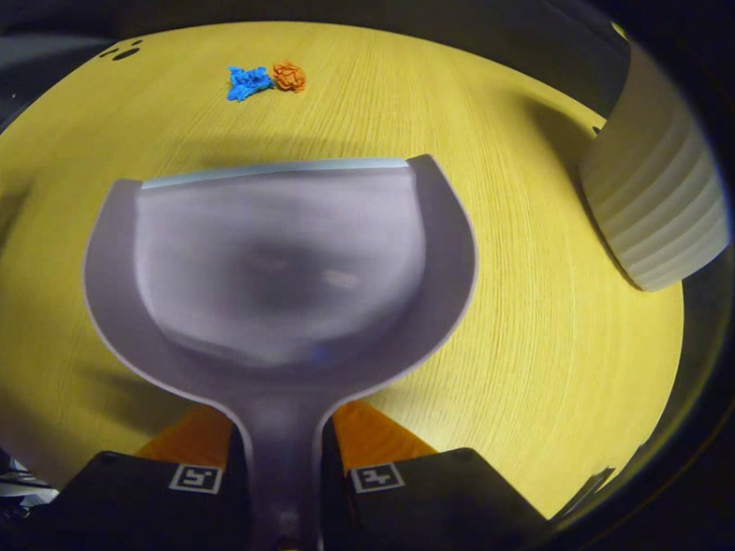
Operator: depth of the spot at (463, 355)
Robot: 6.1 in
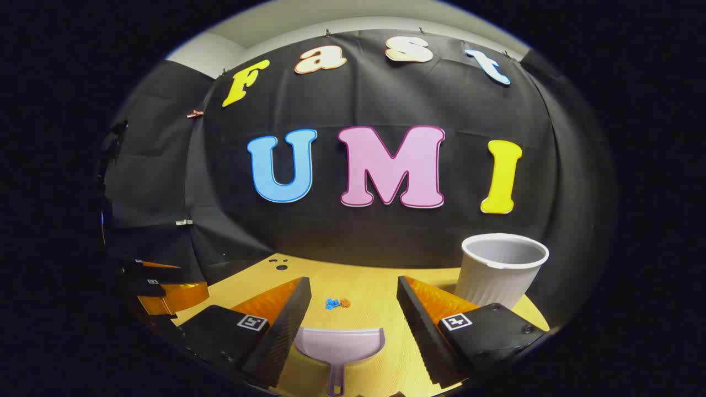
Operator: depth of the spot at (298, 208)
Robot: 26.5 in
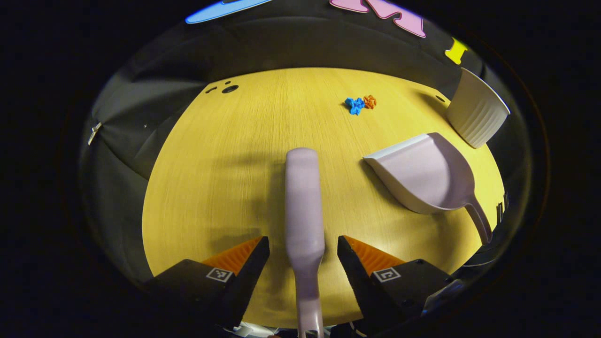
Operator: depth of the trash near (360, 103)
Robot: 10.6 in
